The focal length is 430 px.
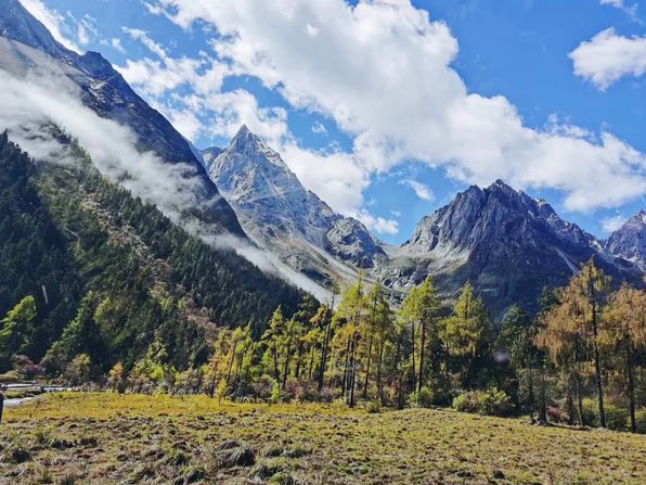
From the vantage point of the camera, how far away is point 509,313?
75.0 m

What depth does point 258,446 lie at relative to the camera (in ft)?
56.6

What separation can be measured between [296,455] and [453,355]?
51.4 metres

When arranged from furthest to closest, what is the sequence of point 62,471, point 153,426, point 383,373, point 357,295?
1. point 383,373
2. point 357,295
3. point 153,426
4. point 62,471

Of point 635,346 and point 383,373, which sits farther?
point 383,373

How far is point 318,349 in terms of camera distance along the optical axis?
75.6 metres

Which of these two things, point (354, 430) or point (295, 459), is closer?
point (295, 459)

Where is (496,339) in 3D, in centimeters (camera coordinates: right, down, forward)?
(2735, 1524, 6715)

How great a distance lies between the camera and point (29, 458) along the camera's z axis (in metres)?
15.4

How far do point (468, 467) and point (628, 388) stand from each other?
32.8 meters

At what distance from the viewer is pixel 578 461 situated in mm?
17342

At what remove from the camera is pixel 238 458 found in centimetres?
1517

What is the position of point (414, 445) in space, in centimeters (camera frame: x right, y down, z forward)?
(427, 945, 1999)

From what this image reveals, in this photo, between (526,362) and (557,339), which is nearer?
(557,339)

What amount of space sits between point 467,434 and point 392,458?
926 cm

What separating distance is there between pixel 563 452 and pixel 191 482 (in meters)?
16.1

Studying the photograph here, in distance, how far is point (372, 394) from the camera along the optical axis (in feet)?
178

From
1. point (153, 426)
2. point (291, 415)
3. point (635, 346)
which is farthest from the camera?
point (635, 346)

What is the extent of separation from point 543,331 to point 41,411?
46.1m

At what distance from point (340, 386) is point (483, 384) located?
20.1 metres

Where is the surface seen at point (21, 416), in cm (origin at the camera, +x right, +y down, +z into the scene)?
(-2083, 1202, 3012)

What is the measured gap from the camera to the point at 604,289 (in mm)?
36677

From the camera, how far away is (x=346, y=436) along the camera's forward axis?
21.8m
